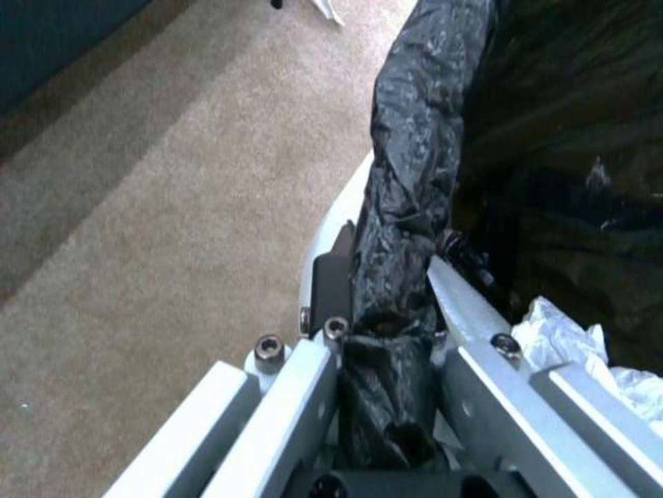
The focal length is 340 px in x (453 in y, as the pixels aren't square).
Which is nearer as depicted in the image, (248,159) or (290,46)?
(248,159)

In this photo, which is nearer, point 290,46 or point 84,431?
point 84,431

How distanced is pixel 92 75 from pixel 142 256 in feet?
0.872

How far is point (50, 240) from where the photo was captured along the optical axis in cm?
44.3

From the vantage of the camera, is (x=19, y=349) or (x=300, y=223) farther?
(x=300, y=223)

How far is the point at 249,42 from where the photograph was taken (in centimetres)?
68.1

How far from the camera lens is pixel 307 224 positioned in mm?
563

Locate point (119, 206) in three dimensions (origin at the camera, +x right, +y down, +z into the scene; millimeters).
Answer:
(-305, -46, 484)

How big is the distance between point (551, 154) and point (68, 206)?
0.564m

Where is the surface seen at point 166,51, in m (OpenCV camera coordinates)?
(-0.298, -0.269, 0.609)

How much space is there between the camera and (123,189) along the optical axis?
0.495 metres

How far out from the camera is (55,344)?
1.323 ft

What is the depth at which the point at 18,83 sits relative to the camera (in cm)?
31.5

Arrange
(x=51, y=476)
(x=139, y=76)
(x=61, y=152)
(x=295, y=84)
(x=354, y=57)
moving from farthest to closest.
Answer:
(x=354, y=57)
(x=295, y=84)
(x=139, y=76)
(x=61, y=152)
(x=51, y=476)

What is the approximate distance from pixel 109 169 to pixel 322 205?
0.329 m

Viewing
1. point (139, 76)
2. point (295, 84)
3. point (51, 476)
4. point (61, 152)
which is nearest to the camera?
point (51, 476)

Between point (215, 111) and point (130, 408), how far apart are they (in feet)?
1.242

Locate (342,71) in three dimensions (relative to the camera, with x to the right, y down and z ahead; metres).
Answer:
(0.025, -0.290, 0.736)

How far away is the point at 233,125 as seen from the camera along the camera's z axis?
23.35 inches

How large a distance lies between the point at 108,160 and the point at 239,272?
238mm

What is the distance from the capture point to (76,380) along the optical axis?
1.300 ft

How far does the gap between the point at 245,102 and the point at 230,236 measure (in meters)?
0.217

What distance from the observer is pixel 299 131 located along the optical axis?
63.3 centimetres
